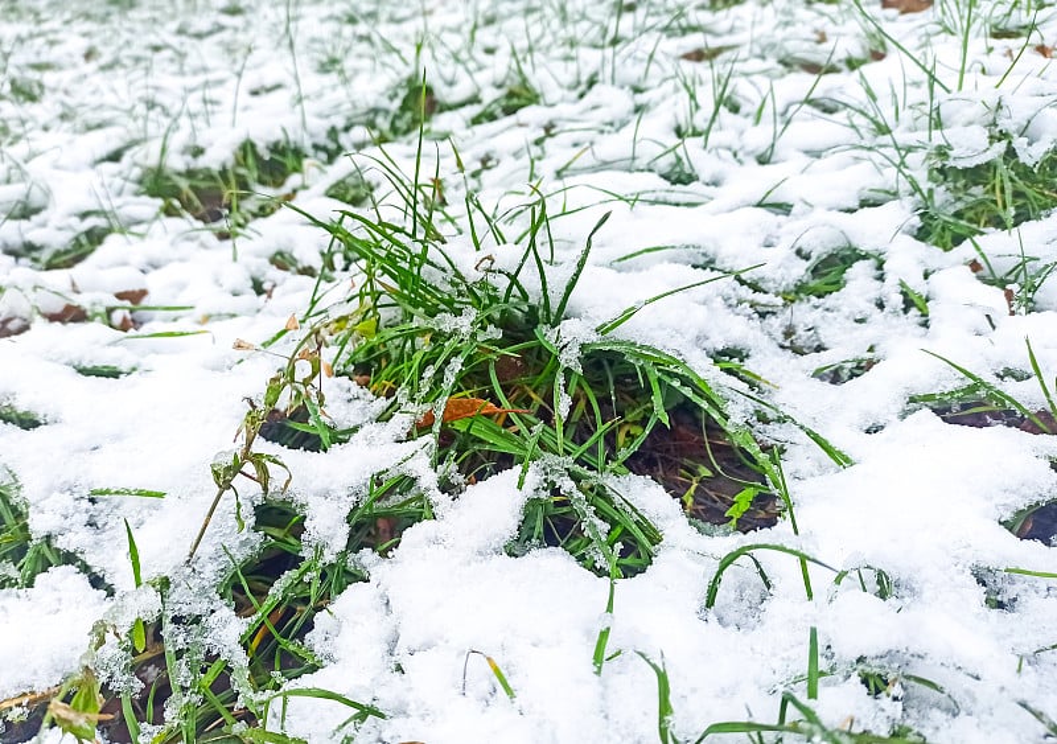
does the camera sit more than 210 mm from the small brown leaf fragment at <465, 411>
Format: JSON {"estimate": true}
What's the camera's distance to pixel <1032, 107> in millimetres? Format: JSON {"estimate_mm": 531}
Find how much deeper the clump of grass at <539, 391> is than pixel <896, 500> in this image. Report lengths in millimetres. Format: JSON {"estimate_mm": 63}
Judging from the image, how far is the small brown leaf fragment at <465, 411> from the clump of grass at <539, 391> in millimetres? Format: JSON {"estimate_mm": 38}
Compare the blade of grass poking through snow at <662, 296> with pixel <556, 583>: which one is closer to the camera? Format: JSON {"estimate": "pixel <556, 583>"}
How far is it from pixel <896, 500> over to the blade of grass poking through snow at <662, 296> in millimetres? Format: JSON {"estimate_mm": 131}
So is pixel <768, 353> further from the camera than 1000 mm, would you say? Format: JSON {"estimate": false}
